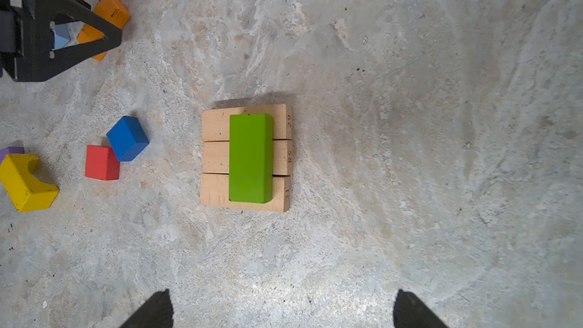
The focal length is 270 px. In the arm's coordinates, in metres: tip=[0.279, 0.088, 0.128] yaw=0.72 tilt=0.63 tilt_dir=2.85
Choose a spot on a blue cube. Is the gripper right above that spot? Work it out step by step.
Blue cube: pixel (128, 139)
Going straight down, the gripper lands at: (333, 233)
Gap right in the image ≈ -0.187 m
Gap up in the image ≈ 0.072 m
Image right, in the arm's axes = (cos(yaw), sin(yaw)) = (cos(0.72), sin(0.72)) = (0.752, 0.659)
Image up, in the arm's axes = (-sin(yaw), cos(yaw)) = (-0.659, 0.752)
Move = gap right × image right + gap up × image up = -0.187 × (0.752, 0.659) + 0.072 × (-0.659, 0.752) = (-0.188, -0.069) m
Target = tip + move = (0.279, 0.088) + (-0.188, -0.069) = (0.091, 0.019) m
Length of the move = √((-0.188)² + (-0.069)²) = 0.200 m
Lined up (within 0.02 m)? 0.200 ≥ 0.02, so no
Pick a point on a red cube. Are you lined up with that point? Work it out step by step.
Red cube: pixel (101, 169)
Going straight down, the gripper lands at: (333, 233)
Gap right in the image ≈ -0.223 m
Gap up in the image ≈ 0.046 m
Image right, in the arm's axes = (cos(yaw), sin(yaw)) = (cos(0.72), sin(0.72)) = (0.752, 0.659)
Image up, in the arm's axes = (-sin(yaw), cos(yaw)) = (-0.659, 0.752)
Move = gap right × image right + gap up × image up = -0.223 × (0.752, 0.659) + 0.046 × (-0.659, 0.752) = (-0.198, -0.112) m
Target = tip + move = (0.279, 0.088) + (-0.198, -0.112) = (0.081, -0.024) m
Length of the move = √((-0.198)² + (-0.112)²) = 0.227 m
Lined up (within 0.02 m)? 0.227 ≥ 0.02, so no
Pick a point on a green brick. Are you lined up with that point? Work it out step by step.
Green brick: pixel (251, 144)
Going straight down, the gripper lands at: (333, 233)
Gap right in the image ≈ -0.052 m
Gap up in the image ≈ 0.062 m
Image right, in the arm's axes = (cos(yaw), sin(yaw)) = (cos(0.72), sin(0.72)) = (0.752, 0.659)
Image up, in the arm's axes = (-sin(yaw), cos(yaw)) = (-0.659, 0.752)
Move = gap right × image right + gap up × image up = -0.052 × (0.752, 0.659) + 0.062 × (-0.659, 0.752) = (-0.080, 0.012) m
Target = tip + move = (0.279, 0.088) + (-0.080, 0.012) = (0.199, 0.100) m
Length of the move = √((-0.080)² + 0.012²) = 0.081 m
Lined up (within 0.02 m)? 0.081 ≥ 0.02, so no
